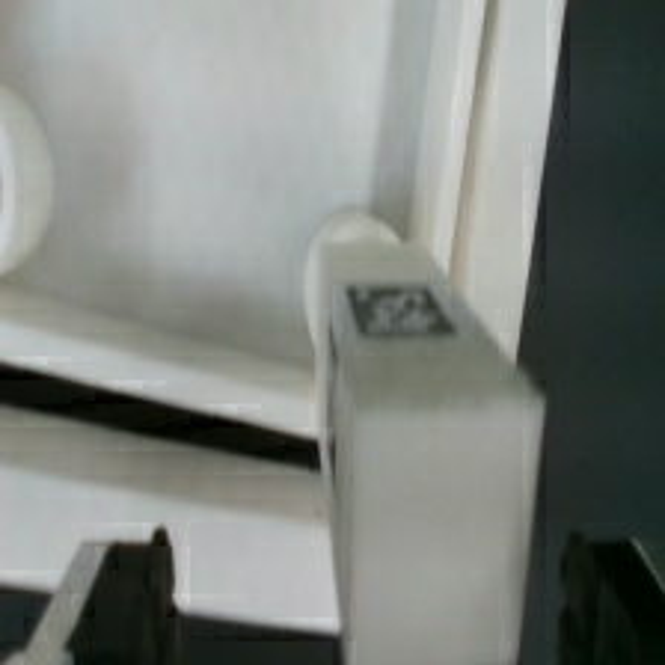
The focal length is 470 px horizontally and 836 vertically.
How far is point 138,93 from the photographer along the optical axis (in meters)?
0.150

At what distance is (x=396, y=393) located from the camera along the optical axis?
0.077m

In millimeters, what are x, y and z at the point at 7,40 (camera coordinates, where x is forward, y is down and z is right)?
(143, -49, -101)

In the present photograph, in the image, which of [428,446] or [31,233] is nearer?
[428,446]

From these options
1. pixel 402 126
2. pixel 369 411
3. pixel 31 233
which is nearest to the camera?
pixel 369 411

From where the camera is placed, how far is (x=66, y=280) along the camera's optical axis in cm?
15.2

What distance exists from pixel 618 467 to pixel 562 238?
2.47 inches

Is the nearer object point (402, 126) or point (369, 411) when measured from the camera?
point (369, 411)

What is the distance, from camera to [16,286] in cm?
14.9

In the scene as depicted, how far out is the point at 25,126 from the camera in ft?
0.459

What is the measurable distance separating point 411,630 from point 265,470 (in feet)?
0.276

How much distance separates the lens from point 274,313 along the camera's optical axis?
0.164 meters

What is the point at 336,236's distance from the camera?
0.157m

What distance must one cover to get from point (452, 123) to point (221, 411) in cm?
8.9

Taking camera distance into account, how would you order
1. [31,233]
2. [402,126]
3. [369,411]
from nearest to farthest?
1. [369,411]
2. [31,233]
3. [402,126]

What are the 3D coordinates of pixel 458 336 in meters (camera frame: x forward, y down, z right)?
(0.093, 0.001, 0.024)

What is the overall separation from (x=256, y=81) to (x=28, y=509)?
0.099 meters

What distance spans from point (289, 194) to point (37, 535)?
0.313ft

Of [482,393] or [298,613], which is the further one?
[298,613]

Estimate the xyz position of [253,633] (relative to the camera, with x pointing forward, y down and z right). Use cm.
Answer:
(17.8, 6.5, -3.2)

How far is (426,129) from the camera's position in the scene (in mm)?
166

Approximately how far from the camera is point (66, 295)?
152mm

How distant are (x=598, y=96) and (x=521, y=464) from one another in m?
0.137
